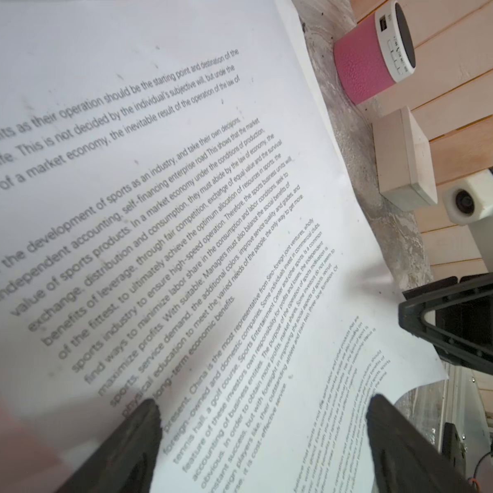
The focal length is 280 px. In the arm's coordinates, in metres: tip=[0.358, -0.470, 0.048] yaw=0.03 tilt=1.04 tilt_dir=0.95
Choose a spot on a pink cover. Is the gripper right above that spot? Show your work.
Pink cover: pixel (365, 77)
Going straight down, the gripper lands at: (207, 402)
Gap right in the image ≈ 0.145 m
Gap up in the image ≈ 0.249 m
Image right, in the arm's axes = (cos(yaw), sin(yaw)) = (cos(0.03), sin(0.03)) = (1.000, 0.030)
Image up, in the arm's axes = (-sin(yaw), cos(yaw)) = (-0.030, 1.000)
Move = gap right * image right + gap up * image up = 0.145 * (1.000, 0.030) + 0.249 * (-0.030, 1.000) = (0.138, 0.253) m
Target = tip + move = (0.358, -0.470) + (0.138, 0.253) = (0.496, -0.217) m
Length of the move = sqrt(0.138^2 + 0.253^2) = 0.288 m
Lined up (within 0.02 m)? 0.288 >= 0.02, so no
